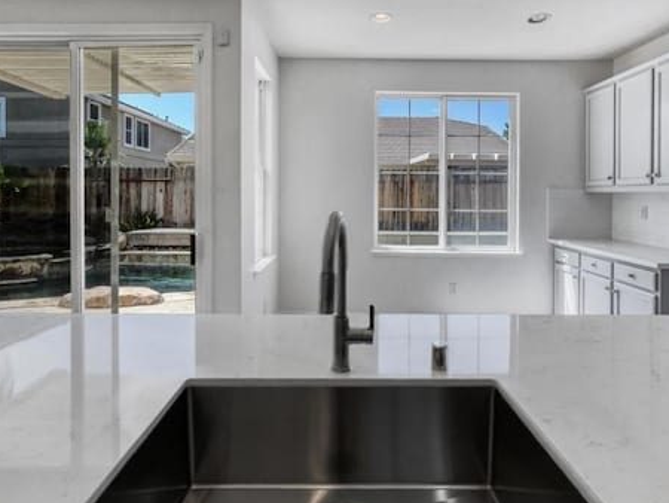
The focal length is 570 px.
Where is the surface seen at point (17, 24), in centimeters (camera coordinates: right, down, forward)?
(-202, -144, 347)

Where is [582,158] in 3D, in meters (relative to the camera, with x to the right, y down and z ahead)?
(2.32, -0.88, 5.46)

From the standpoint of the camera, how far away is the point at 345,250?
42.8 inches

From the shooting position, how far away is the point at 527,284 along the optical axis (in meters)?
5.51

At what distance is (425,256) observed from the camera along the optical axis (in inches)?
216

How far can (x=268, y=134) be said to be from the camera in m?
4.85

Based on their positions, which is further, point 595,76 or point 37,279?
point 595,76

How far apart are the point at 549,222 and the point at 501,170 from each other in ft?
2.17

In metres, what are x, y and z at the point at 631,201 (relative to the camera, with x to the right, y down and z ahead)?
(2.59, -0.44, 5.11)

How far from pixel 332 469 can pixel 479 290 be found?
15.2ft

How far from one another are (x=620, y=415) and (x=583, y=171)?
5026mm

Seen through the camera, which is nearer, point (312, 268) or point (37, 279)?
point (37, 279)

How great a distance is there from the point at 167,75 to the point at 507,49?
2998 mm

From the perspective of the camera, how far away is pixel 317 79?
5332mm

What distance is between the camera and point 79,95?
3564mm

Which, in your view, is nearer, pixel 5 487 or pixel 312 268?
pixel 5 487

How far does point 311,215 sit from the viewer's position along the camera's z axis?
17.7 feet

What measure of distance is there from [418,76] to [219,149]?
2665 millimetres

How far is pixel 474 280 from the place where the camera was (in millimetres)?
5522

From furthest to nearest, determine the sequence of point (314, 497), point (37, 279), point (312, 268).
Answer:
point (312, 268), point (37, 279), point (314, 497)

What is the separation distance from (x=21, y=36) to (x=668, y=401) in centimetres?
393

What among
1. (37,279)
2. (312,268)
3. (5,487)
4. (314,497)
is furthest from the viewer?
(312,268)

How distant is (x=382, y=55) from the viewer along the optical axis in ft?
17.0
